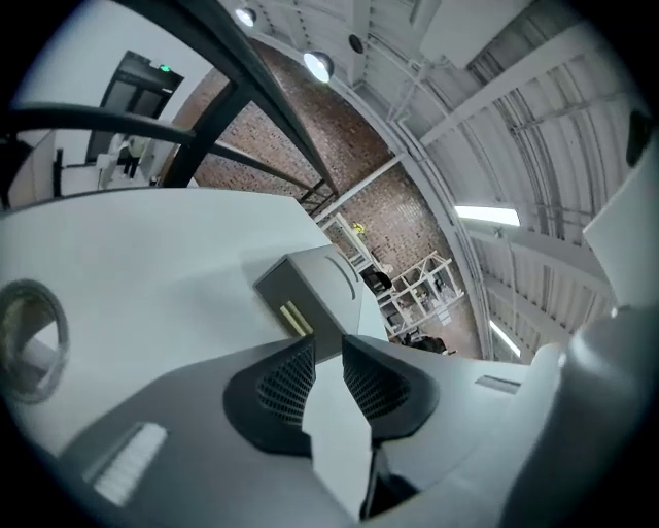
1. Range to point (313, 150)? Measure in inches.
around 27.9 inches
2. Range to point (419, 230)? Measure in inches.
around 121.6 inches
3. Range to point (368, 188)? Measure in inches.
around 115.8 inches
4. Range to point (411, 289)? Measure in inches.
around 117.3 inches
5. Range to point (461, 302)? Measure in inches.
around 139.1 inches
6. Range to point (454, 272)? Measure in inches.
around 129.4 inches
